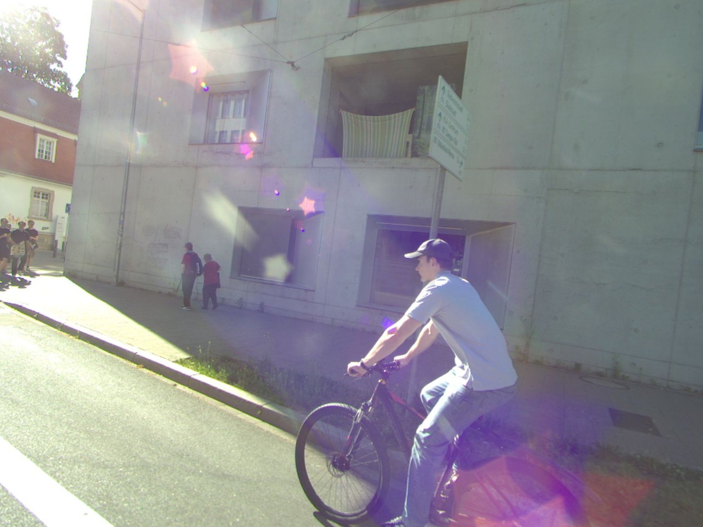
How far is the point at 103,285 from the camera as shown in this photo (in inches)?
543

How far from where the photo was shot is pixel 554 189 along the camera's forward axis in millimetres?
9022

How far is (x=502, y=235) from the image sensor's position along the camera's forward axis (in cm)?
950

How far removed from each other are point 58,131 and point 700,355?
1351 inches

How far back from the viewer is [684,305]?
26.5 ft

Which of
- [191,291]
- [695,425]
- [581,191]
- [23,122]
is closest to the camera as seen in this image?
[695,425]

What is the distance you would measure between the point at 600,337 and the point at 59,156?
32519mm

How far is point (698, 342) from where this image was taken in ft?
26.2

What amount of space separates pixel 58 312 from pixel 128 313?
4.22ft

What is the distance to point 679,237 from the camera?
321 inches

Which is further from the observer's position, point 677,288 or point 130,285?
point 130,285

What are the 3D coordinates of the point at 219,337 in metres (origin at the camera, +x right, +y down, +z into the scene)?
(-2.38, 1.29, 7.90)

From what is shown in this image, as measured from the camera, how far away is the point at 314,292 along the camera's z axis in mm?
11151

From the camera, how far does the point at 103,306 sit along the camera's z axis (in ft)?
32.4

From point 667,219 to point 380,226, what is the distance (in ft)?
18.4

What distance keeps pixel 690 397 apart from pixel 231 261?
33.9 ft

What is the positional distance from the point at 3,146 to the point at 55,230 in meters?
5.58

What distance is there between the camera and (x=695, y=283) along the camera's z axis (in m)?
8.04

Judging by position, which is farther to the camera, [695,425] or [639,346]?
[639,346]

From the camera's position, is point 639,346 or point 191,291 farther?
point 191,291

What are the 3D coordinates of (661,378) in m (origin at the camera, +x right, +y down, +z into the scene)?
(5.44, 1.95, 8.14)

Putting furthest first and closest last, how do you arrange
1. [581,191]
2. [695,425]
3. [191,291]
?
[191,291] → [581,191] → [695,425]

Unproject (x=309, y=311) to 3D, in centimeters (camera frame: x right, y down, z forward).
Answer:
(-108, 116, 1116)
